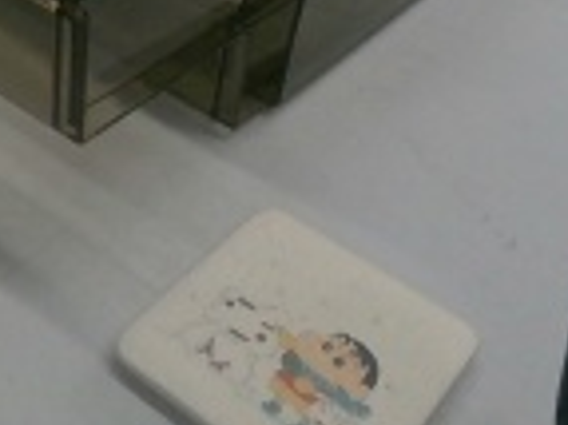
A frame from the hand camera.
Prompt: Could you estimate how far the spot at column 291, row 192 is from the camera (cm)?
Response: 22.5 cm or so.

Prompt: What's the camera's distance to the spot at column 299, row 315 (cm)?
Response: It's roughly 19.2 cm from the lens.

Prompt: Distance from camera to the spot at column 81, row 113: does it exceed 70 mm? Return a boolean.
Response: True

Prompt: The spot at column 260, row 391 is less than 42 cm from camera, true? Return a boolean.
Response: True

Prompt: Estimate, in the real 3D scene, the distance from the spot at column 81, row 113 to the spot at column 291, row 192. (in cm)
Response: I'd say 7.4 cm.

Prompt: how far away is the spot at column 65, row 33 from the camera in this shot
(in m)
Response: Looks like 0.152 m.

